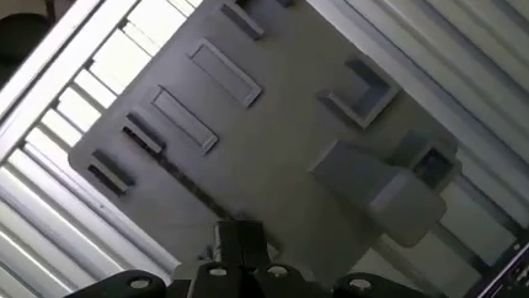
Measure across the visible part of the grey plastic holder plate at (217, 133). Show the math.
True size: about 21.5 cm
Edge pixels: (157, 54), (371, 244)
Size in the image = sqrt((371 - 157)^2 + (244 - 54)^2) = 286 px
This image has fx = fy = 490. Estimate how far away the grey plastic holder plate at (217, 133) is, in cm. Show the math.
Depth = focal length * true size / size in the image = 490 * 21.5 / 286 = 36.8 cm
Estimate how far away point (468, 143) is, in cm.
36.7
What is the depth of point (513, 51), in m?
0.363
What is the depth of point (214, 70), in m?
0.352
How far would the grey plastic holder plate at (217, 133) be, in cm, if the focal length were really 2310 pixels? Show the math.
Depth = focal length * true size / size in the image = 2310 * 21.5 / 286 = 173.7 cm
